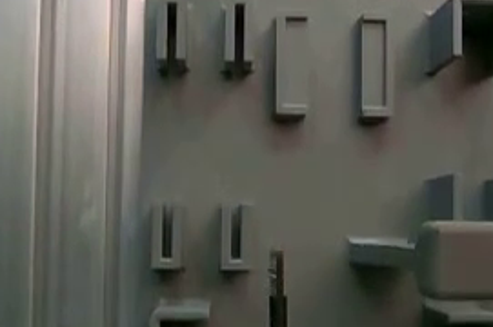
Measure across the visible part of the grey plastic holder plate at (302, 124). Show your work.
Real size ~ 19.1 cm
Opposite edges: (141, 178), (482, 189)
Apparent size = sqrt((482 - 141)**2 + (189 - 178)**2) = 341 px
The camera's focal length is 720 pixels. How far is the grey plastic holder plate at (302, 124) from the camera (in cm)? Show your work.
Depth = focal length * real size / apparent size = 720 * 19.1 / 341 = 40.3 cm
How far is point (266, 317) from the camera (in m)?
0.399
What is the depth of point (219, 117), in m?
0.402
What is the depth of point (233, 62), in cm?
38.4
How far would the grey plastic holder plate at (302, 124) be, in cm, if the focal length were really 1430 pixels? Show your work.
Depth = focal length * real size / apparent size = 1430 * 19.1 / 341 = 80.1 cm
